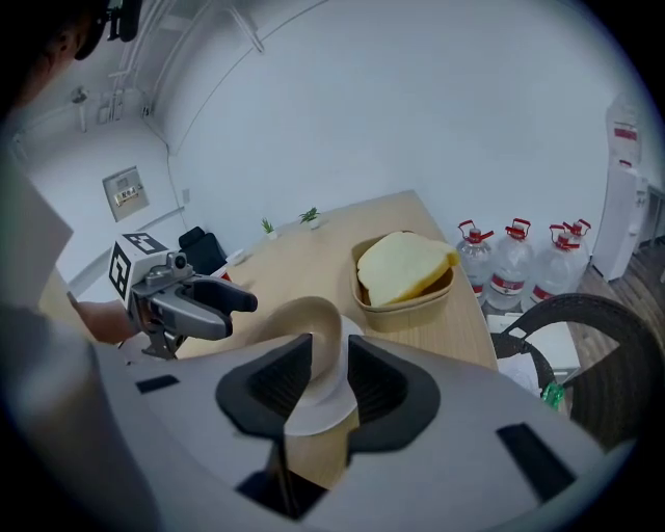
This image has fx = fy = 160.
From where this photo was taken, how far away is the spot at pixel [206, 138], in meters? Looking through the camera, the spot at pixel [206, 138] is about 1.033 m away.
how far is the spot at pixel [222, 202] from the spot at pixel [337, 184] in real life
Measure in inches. The vector from the spot at pixel [337, 184] to the spot at pixel [222, 202] has a length of 49.1 in.
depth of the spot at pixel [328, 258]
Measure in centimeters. The estimated depth of the spot at pixel [328, 258] from the camera is 40.4 cm.
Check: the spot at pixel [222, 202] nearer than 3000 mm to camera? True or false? True
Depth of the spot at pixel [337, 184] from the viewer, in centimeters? Measured from the camera, the spot at pixel [337, 184] is 94.1 cm away.
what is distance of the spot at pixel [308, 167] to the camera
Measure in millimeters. The estimated depth of the spot at pixel [308, 167] from the camera is 942 mm.
